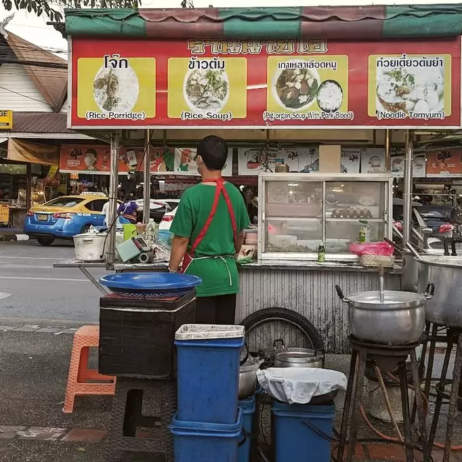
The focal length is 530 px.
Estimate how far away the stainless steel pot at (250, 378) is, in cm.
360.7
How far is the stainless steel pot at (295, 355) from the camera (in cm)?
393.2
